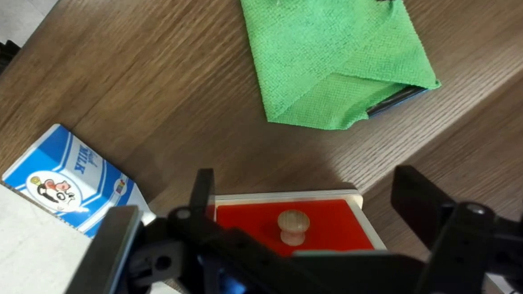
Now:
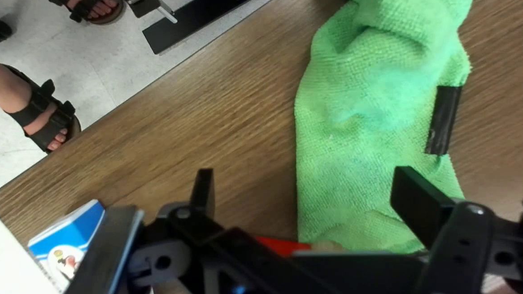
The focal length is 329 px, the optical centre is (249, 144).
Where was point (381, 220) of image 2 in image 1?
[343, 81]
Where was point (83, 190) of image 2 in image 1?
[41, 117]
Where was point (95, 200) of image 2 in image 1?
[57, 124]
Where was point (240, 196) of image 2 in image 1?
[201, 88]
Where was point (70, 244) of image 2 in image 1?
[45, 169]
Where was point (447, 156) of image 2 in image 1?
[400, 0]
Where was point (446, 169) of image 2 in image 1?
[399, 14]
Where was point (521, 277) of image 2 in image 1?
on the gripper
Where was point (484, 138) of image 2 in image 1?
out of view
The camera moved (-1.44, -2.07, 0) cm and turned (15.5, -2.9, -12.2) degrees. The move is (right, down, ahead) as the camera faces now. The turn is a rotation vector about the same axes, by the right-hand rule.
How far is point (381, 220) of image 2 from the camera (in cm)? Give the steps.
Same point in image 1: (343, 81)
Lens distortion: small
Corrected for the turn = (343, 81) rotated by (-15.5, 2.9, 12.2) degrees = (362, 193)
Disparity in y = 193 - 220 = -27 px
Pixels from centre = 193 - 144 = 49 px
Depth = (focal length * move down - pixels from centre * move ahead) / disparity = (329 * (-2.07) - 49 * 0) / (-27) = (-681.03 - 0) / (-27) = -681.03 / (-27) = 25.2 cm
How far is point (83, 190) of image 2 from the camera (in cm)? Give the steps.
Same point in image 1: (41, 117)
Lens distortion: small
Corrected for the turn = (41, 117) rotated by (-15.5, 2.9, 12.2) degrees = (65, 165)
Disparity in y = 165 - 190 = -25 px
Pixels from centre = 165 - 144 = 21 px
Depth = (focal length * move down - pixels from centre * move ahead) / disparity = (329 * (-2.07) - 21 * 0) / (-25) = (-681.03 - 0) / (-25) = -681.03 / (-25) = 27.2 cm
